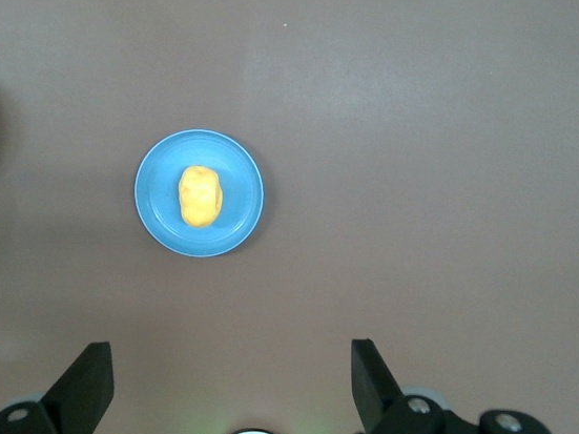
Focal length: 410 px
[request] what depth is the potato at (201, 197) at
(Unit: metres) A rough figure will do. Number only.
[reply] 0.59
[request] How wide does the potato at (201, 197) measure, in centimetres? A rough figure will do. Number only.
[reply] 6
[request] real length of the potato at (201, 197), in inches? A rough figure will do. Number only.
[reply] 4
